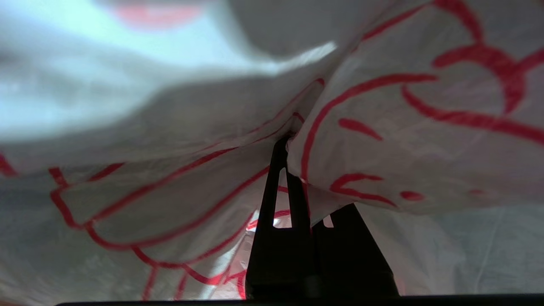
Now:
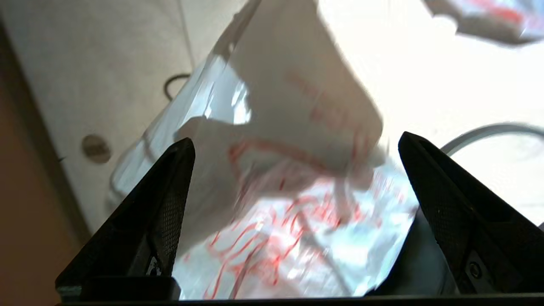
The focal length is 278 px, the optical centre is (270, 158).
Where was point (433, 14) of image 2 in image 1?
out of view
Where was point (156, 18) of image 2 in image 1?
out of view
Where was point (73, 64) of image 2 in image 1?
out of view
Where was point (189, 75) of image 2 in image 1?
out of view
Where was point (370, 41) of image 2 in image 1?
out of view
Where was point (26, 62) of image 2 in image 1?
out of view
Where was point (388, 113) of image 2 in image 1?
out of view
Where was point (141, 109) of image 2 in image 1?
out of view
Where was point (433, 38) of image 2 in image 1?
out of view
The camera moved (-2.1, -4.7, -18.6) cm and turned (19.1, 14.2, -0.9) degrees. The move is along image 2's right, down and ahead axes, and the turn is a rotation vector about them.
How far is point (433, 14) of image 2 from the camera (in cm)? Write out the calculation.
Match in image 1: out of view, so can't triangulate
Estimated depth: about 38.5 cm
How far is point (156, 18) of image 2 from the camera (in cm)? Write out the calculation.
Match in image 1: out of view, so can't triangulate
Estimated depth: about 42.4 cm
